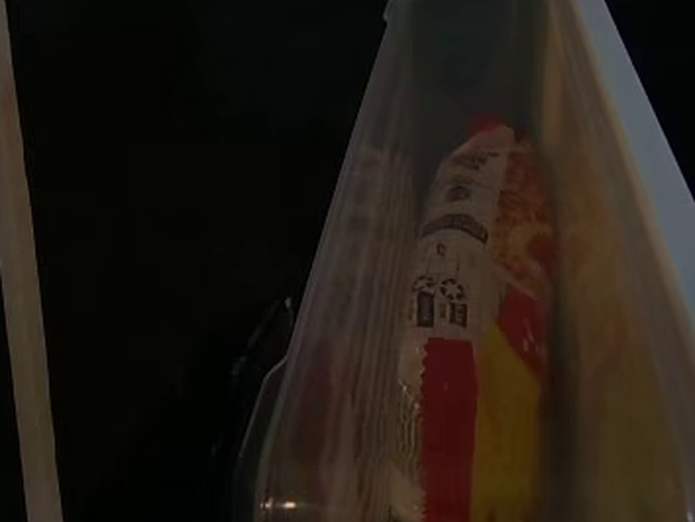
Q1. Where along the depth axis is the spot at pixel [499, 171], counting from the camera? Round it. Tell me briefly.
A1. About 15cm.

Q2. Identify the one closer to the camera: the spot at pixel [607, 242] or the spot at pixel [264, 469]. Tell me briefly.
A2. I'd say the spot at pixel [264, 469].

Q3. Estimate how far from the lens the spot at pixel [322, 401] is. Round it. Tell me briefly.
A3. Roughly 9cm.

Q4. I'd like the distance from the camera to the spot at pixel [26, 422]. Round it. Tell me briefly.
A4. Maybe 67cm.

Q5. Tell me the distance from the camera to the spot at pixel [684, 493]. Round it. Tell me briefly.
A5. Close to 7cm.

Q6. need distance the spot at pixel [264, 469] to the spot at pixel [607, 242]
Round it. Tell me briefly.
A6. They're about 6cm apart.

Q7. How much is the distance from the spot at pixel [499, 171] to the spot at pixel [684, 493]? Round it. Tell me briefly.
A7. Best guess: 9cm.

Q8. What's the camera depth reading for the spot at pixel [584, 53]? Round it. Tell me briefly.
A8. Roughly 15cm.

